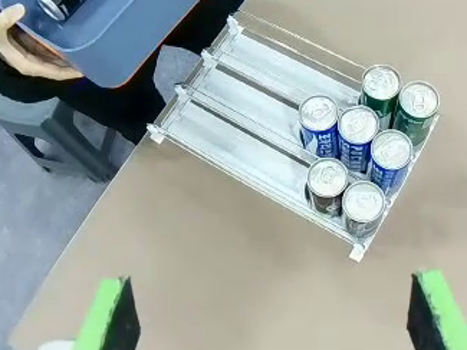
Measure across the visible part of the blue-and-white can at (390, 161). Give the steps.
True size ≈ 4.7 cm
Opposite edges: (371, 158), (408, 165)
Size in the image = √((408 - 371)² + (165 - 158)²) = 38 px
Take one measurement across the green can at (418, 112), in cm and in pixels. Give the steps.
True size ≈ 5.1 cm
Opposite edges: (398, 102), (433, 120)
Size in the image = √((433 - 398)² + (120 - 102)²) = 39 px
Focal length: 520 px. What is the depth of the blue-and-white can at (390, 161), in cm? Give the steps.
Depth = focal length · true size / size in the image = 520 · 4.7 / 38 = 64.3 cm
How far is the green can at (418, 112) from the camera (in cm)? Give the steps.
Depth = focal length · true size / size in the image = 520 · 5.1 / 39 = 68.0 cm
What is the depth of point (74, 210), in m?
1.736
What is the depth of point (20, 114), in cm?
143.0
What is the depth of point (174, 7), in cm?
61.8
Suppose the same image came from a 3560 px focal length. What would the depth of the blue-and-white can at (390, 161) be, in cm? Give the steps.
Depth = focal length · true size / size in the image = 3560 · 4.7 / 38 = 440.3 cm
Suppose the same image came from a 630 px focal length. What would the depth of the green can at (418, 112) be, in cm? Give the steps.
Depth = focal length · true size / size in the image = 630 · 5.1 / 39 = 82.4 cm
